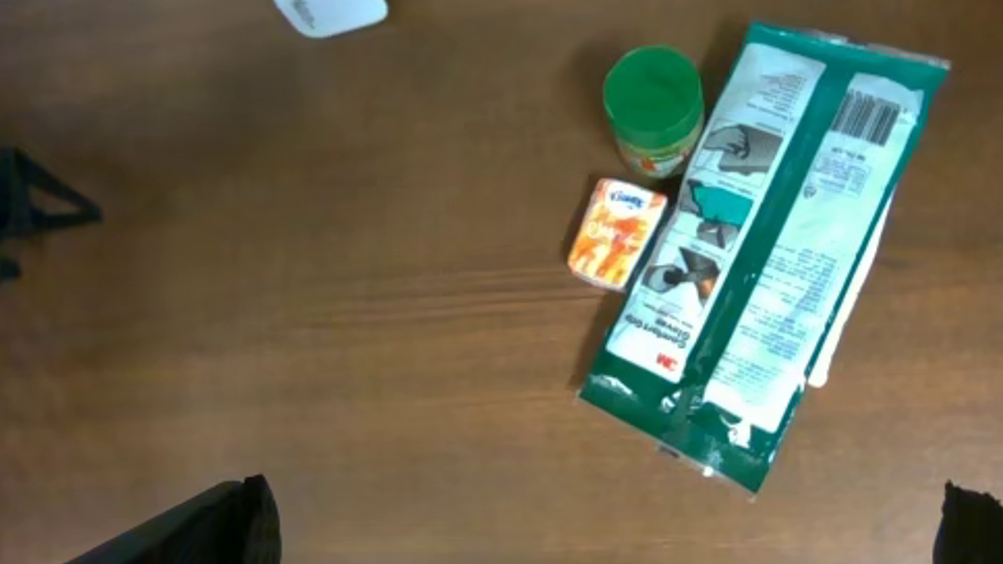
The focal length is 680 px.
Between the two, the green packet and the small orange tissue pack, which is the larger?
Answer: green packet
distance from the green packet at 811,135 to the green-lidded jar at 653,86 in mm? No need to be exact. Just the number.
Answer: 111
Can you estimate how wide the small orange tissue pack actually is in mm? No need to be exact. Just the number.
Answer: 51
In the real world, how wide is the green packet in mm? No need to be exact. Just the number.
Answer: 125
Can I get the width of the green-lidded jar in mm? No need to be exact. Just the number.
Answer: 61
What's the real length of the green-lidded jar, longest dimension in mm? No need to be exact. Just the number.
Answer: 92
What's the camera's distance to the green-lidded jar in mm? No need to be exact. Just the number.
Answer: 452
